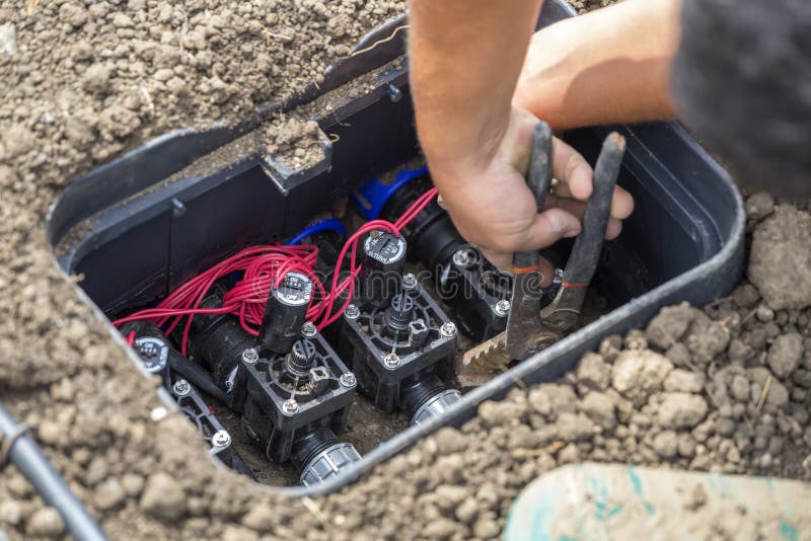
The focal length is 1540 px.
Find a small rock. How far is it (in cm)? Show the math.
Pixel: (640, 374)
Opposite edges: (611, 383), (671, 363)
Size in the image = √((671 − 611)² + (383 − 363)²) = 63 px
Actual size ≈ 4.0 cm
Distance = focal length × actual size / size in the image = 1540 × 4.0 / 63 = 97.8 cm
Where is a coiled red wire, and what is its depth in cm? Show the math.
Pixel: (268, 277)
Opposite edges: (116, 325), (435, 195)
Size in the image = √((435 − 116)² + (325 − 195)²) = 344 px
Actual size ≈ 26.2 cm
Distance = focal length × actual size / size in the image = 1540 × 26.2 / 344 = 117.3 cm
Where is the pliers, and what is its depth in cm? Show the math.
Pixel: (569, 280)
Opposite edges: (475, 385), (613, 132)
Size in the image = √((613 − 475)² + (385 − 132)²) = 288 px
Actual size ≈ 20.6 cm
Distance = focal length × actual size / size in the image = 1540 × 20.6 / 288 = 110.2 cm
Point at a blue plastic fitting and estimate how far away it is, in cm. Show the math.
Pixel: (382, 191)
Opposite edges: (357, 207), (427, 166)
Size in the image = √((427 − 357)² + (207 − 166)²) = 81 px
Actual size ≈ 6.5 cm
Distance = focal length × actual size / size in the image = 1540 × 6.5 / 81 = 123.6 cm
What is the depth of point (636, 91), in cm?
107.1
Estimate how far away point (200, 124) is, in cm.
107.5
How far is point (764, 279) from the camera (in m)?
1.030
